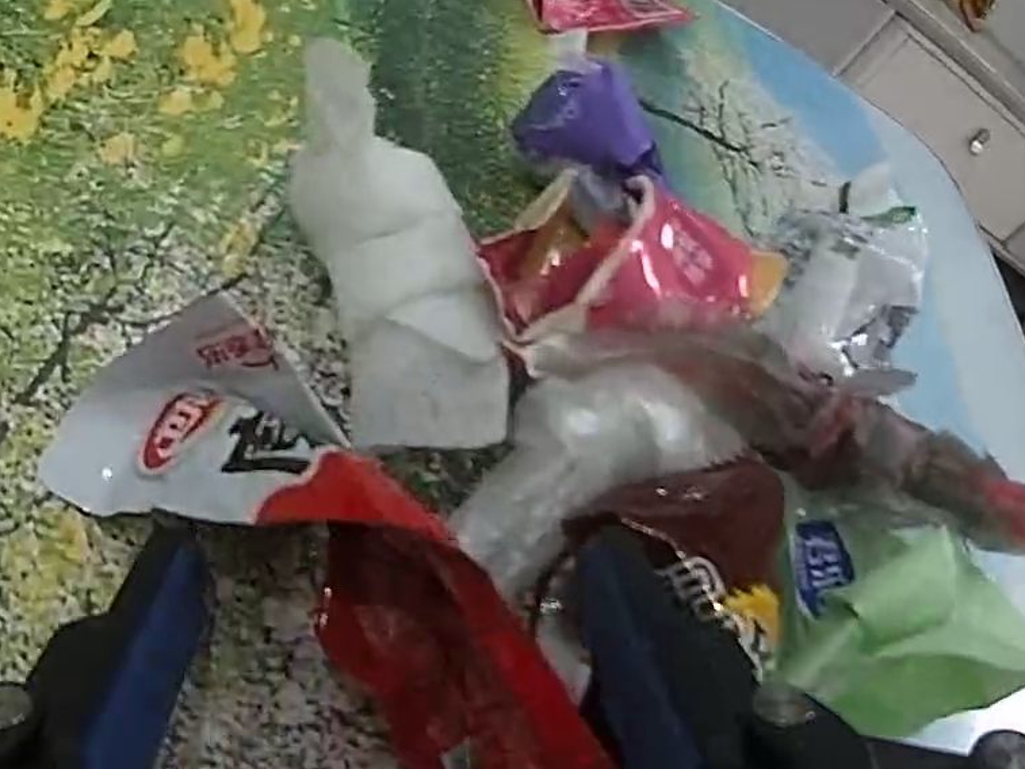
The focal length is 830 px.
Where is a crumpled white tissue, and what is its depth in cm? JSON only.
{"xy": [391, 255], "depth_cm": 15.6}
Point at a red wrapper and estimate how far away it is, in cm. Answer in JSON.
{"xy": [458, 673], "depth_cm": 10.6}
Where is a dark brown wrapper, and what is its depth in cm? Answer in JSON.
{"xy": [704, 511], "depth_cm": 13.3}
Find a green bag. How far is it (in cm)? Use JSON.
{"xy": [906, 634], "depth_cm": 12.3}
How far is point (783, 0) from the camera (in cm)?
107.2
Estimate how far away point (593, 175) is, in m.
0.20
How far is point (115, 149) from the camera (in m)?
0.17
